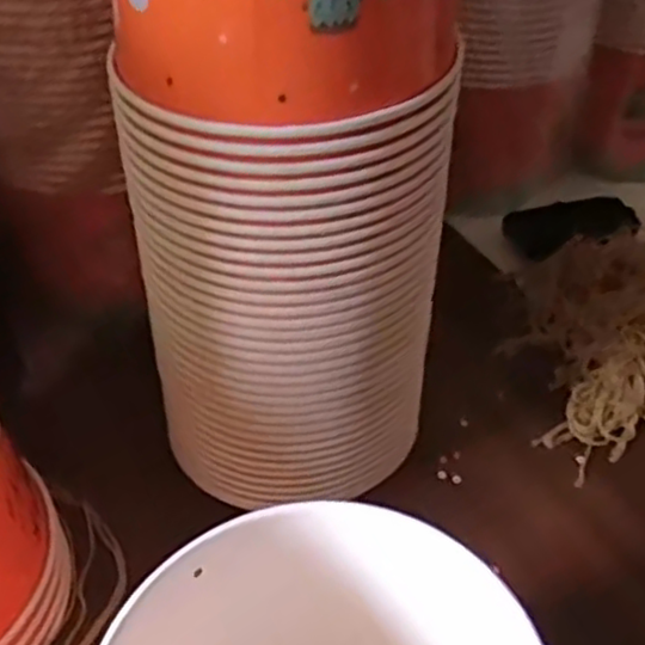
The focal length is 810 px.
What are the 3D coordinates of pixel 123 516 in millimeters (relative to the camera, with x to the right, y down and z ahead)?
(-122, 119, 494)

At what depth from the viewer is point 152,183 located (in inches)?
15.59

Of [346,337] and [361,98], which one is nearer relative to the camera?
[361,98]

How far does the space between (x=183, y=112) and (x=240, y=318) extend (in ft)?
0.476

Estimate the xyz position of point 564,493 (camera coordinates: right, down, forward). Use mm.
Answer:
(153, 109, 516)

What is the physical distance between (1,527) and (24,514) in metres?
0.027

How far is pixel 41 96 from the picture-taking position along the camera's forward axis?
0.472m

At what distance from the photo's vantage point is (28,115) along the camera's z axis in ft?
1.572

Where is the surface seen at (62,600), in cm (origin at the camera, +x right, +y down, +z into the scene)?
(-14.3, 15.3, 44.3)

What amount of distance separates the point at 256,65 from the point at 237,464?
259 millimetres

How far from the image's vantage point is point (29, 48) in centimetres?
45.6

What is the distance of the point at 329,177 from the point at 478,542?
10.31 inches

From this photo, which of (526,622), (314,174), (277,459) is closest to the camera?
(526,622)

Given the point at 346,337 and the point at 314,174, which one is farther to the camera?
the point at 346,337

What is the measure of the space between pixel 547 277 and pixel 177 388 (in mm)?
331

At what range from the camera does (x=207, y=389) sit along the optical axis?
476 mm

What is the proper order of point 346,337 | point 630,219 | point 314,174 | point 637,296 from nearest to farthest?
point 314,174 → point 346,337 → point 637,296 → point 630,219

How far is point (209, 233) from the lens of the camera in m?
0.412

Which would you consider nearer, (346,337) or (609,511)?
(346,337)

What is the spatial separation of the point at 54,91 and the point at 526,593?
40.5cm

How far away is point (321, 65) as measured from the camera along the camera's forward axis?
0.312 metres

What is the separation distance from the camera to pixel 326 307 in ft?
1.400

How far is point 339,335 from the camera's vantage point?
17.08 inches
